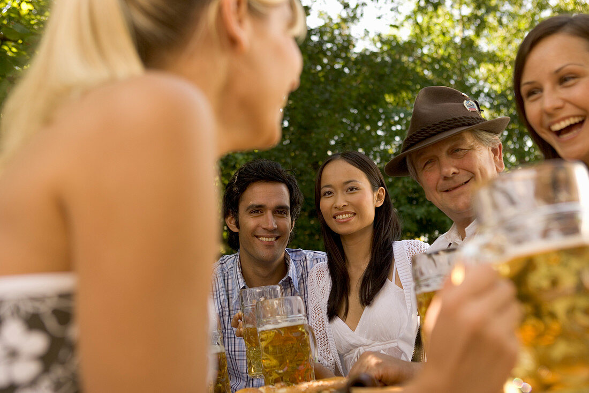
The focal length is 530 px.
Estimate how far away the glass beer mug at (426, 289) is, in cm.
146.0
